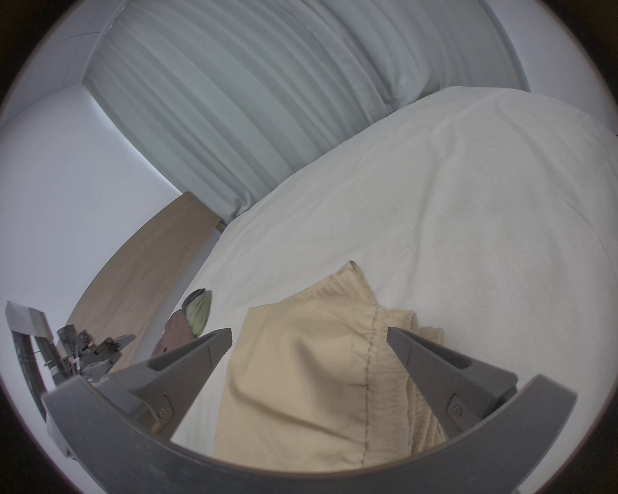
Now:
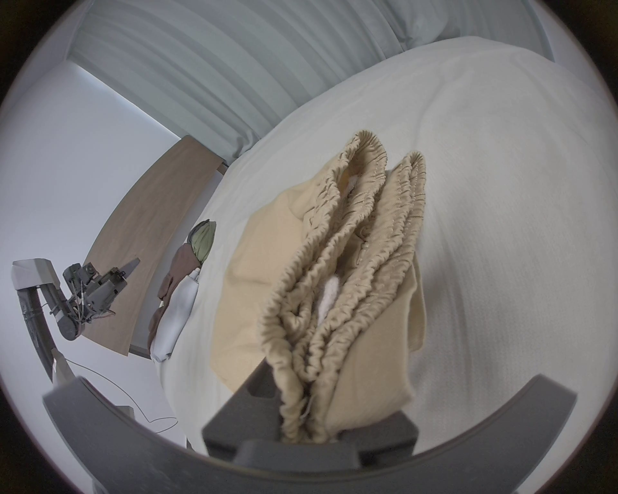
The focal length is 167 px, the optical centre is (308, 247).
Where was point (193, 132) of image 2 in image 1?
[194, 189]
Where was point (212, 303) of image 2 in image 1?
[210, 390]
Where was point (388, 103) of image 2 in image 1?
[383, 188]
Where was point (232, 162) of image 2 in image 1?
[229, 222]
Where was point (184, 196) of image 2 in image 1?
[181, 253]
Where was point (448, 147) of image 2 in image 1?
[447, 265]
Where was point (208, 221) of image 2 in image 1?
[203, 290]
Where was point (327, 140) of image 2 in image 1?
[323, 228]
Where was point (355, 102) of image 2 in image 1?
[349, 181]
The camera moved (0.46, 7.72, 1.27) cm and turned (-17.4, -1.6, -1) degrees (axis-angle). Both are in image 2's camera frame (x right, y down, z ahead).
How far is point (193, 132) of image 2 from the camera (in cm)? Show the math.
Same point in image 1: (194, 189)
Lens distortion: too large to triangulate
Depth by eye ≈ 96.5 cm
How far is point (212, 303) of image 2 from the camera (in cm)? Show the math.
Same point in image 1: (210, 390)
Lens distortion: too large to triangulate
Depth by eye ≈ 29.0 cm
